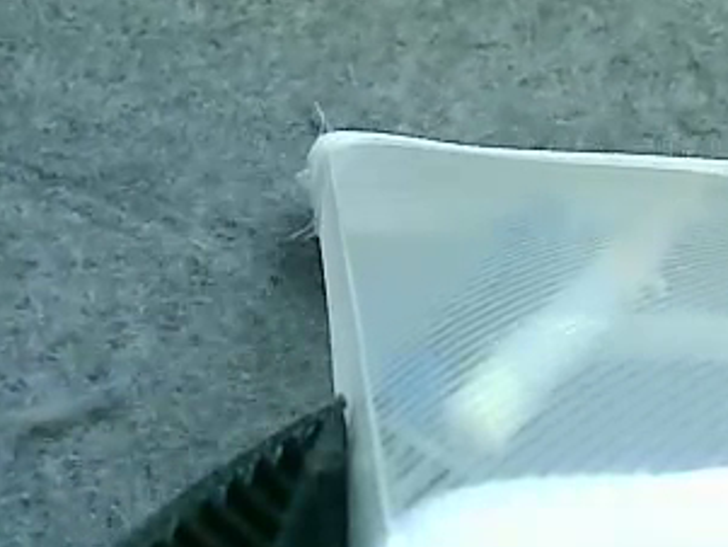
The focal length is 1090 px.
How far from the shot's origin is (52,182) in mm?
303

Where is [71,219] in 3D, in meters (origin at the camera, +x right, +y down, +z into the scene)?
(-0.080, -0.015, 0.301)

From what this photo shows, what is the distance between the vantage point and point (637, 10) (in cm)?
32.1

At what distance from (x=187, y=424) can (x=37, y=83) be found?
0.11 meters

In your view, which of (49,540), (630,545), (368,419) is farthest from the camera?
(49,540)

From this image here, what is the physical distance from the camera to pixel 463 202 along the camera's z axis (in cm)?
27.1

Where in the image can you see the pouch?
(697,352)

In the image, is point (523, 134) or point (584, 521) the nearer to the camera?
point (584, 521)

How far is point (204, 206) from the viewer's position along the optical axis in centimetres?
30.3

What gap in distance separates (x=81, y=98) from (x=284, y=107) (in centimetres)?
5.7

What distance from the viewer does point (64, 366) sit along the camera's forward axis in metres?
0.29

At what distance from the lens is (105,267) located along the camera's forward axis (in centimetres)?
29.8

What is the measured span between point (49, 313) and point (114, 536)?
0.06 m

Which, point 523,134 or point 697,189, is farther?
point 523,134

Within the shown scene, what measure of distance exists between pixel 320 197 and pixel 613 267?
0.244 feet

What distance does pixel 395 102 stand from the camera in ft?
1.02

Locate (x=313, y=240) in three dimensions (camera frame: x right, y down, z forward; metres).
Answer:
(-0.014, -0.009, 0.302)

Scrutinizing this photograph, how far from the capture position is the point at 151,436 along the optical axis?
28.8cm
